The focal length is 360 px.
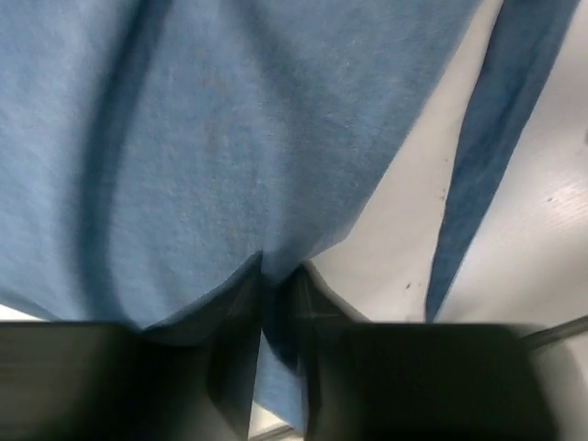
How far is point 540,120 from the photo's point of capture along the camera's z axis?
248mm

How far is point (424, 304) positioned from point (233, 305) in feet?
0.829

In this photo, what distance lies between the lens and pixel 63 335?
0.033m

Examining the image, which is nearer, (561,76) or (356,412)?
(356,412)

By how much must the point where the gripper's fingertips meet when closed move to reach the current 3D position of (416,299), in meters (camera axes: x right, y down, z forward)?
(0.110, 0.047, 0.153)

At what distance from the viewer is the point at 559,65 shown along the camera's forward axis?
9.26 inches

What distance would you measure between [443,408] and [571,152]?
0.962 ft

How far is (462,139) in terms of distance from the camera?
0.259 m

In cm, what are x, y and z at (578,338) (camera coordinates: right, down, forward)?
(22.4, 9.0, 27.9)

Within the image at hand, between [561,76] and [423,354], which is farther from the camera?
[561,76]

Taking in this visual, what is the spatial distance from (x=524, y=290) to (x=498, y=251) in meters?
0.039

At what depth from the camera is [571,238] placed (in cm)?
26.4

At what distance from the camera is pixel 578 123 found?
0.243 meters

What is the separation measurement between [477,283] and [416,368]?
297 millimetres

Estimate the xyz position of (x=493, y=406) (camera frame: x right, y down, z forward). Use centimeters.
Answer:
(1.6, 1.5, 2.9)

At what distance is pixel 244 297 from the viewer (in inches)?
3.78

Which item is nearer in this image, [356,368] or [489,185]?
[356,368]

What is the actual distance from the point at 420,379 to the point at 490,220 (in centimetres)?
28.3

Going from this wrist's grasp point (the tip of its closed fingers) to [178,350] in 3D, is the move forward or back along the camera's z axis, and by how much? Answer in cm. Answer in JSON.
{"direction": "back", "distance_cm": 11.1}

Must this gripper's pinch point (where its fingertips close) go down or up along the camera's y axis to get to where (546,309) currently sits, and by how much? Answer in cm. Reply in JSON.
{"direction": "down", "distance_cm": 5.1}

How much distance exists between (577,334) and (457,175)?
159 millimetres

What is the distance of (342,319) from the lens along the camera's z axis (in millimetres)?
81

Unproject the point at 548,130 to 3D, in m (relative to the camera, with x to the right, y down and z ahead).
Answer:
(0.179, -0.065, 0.248)

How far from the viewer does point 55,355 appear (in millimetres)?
31

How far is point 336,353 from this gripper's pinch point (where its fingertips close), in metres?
0.118
